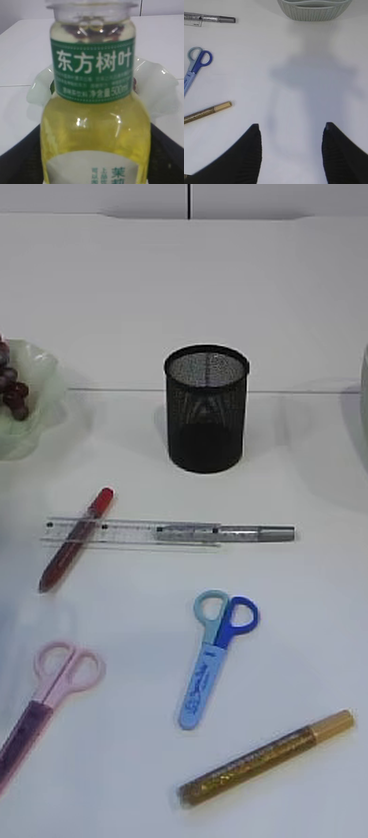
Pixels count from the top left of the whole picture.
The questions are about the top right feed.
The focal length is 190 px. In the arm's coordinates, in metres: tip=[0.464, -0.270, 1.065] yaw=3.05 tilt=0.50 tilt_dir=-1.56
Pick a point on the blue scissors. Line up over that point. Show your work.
Blue scissors: at (192, 73)
Where the gripper would land: (295, 108)
Gap right in the picture ≈ -0.217 m
Gap up in the picture ≈ 0.077 m
Picture right, in the arm's axes = (cos(yaw), sin(yaw)) = (cos(3.05), sin(3.05)) = (-0.996, 0.091)
Picture up, in the arm's axes = (-sin(yaw), cos(yaw)) = (-0.091, -0.996)
Move = gap right × picture right + gap up × picture up = -0.217 × (-0.996, 0.091) + 0.077 × (-0.091, -0.996) = (0.209, -0.096) m
Goal = tip + move = (0.464, -0.270) + (0.209, -0.096) = (0.673, -0.366) m
Length of the move = √(0.209² + (-0.096)²) = 0.230 m
Already lined up (within 0.02 m)? 0.230 ≥ 0.02, so no
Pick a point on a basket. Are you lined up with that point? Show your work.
Basket: at (313, 10)
Where the gripper would land: (295, 108)
Gap right in the picture ≈ 0.035 m
Gap up in the picture ≈ 0.180 m
Picture right, in the arm's axes = (cos(yaw), sin(yaw)) = (cos(3.05), sin(3.05)) = (-0.996, 0.091)
Picture up, in the arm's axes = (-sin(yaw), cos(yaw)) = (-0.091, -0.996)
Move = gap right × picture right + gap up × picture up = 0.035 × (-0.996, 0.091) + 0.180 × (-0.091, -0.996) = (-0.051, -0.176) m
Goal = tip + move = (0.464, -0.270) + (-0.051, -0.176) = (0.413, -0.446) m
Length of the move = √((-0.051)² + (-0.176)²) = 0.183 m
Lined up (within 0.02 m)? 0.183 ≥ 0.02, so no
